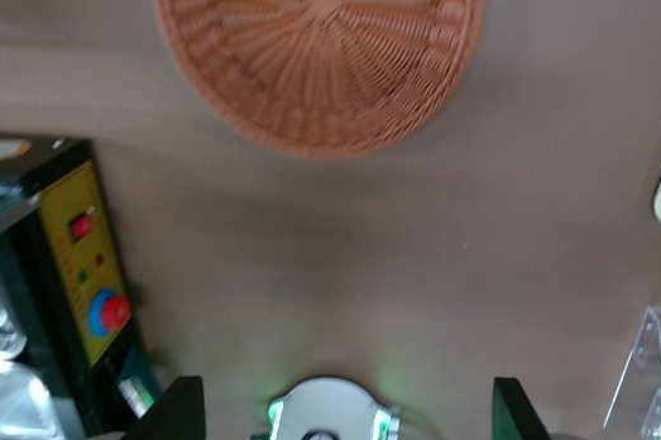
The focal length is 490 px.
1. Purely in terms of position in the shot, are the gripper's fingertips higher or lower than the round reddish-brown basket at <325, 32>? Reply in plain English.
The gripper's fingertips are lower in the shot.
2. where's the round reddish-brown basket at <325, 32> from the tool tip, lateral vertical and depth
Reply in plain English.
Approximately 50 millimetres left, 191 millimetres up and 365 millimetres forward.
